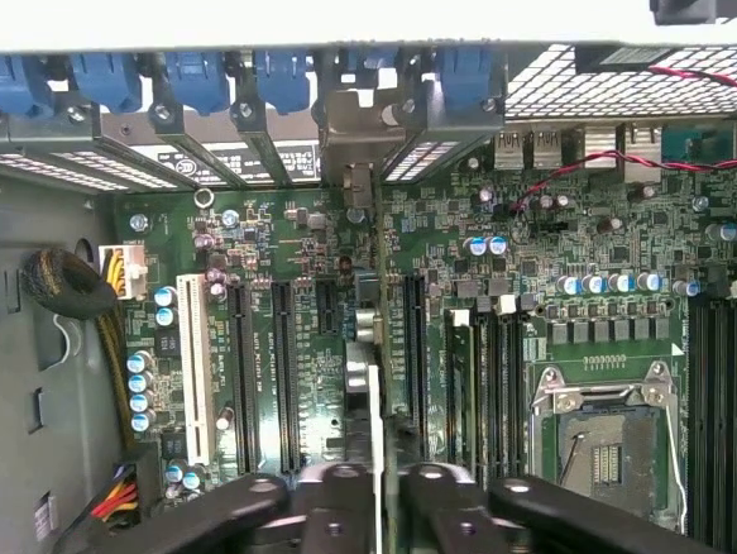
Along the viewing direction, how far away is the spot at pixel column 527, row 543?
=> I'd estimate 3.8 in.
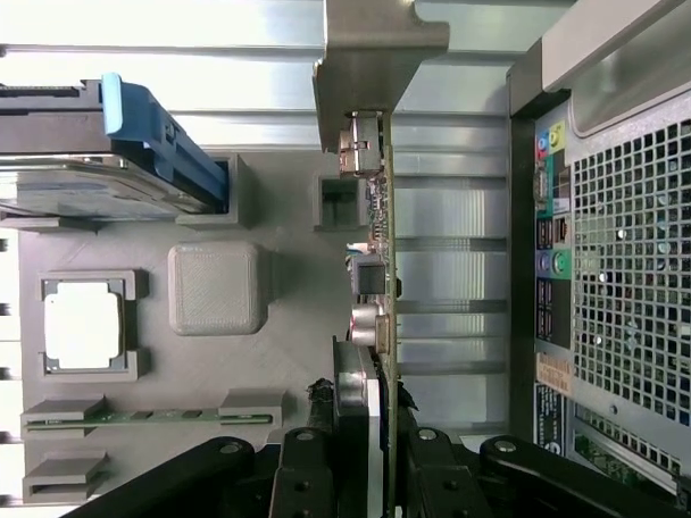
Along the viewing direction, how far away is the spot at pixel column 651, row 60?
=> I'd estimate 7.2 in.
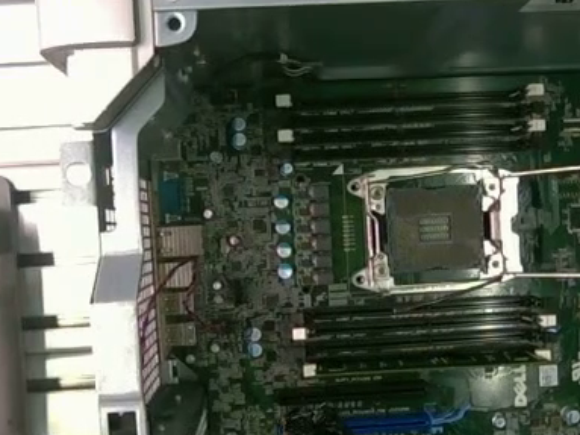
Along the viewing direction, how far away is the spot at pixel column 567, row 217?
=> I'd estimate 14.3 in.
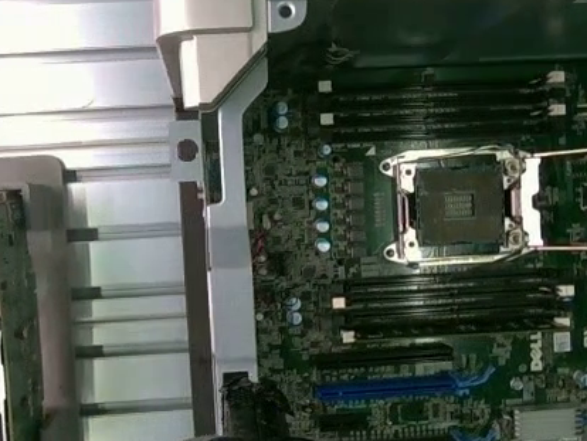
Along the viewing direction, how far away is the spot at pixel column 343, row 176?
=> I'd estimate 14.4 in.
